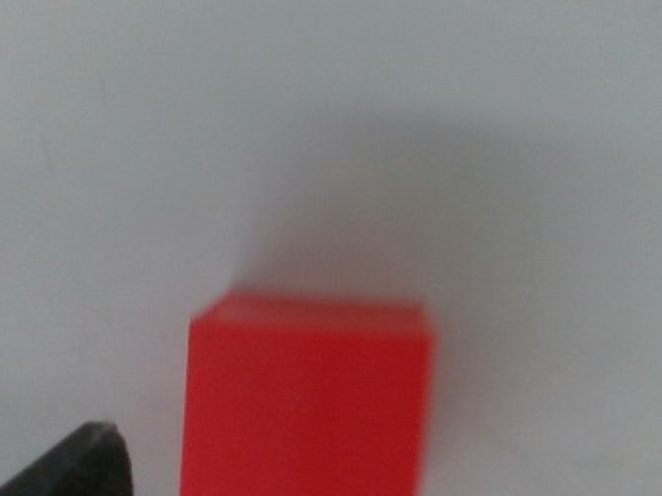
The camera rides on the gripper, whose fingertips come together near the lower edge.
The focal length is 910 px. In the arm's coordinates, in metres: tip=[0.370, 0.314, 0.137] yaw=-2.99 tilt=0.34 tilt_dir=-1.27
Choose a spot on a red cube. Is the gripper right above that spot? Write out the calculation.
Red cube: at (308, 379)
Spot straight below the gripper: (411, 415)
Gap right in the picture: about -0.018 m
Gap up in the picture: about 0.007 m
Picture right, in the arm's axes = (cos(yaw), sin(yaw)) = (cos(-2.99), sin(-2.99)) = (-0.989, -0.151)
Picture up, in the arm's axes = (-sin(yaw), cos(yaw)) = (0.151, -0.989)
Move = gap right * picture right + gap up * picture up = -0.018 * (-0.989, -0.151) + 0.007 * (0.151, -0.989) = (0.019, -0.004) m
Goal = tip + move = (0.370, 0.314) + (0.019, -0.004) = (0.389, 0.310) m
Length of the move = sqrt(0.019^2 + (-0.004)^2) = 0.019 m
Lined up (within 0.02 m)? 0.019 < 0.02, so yes
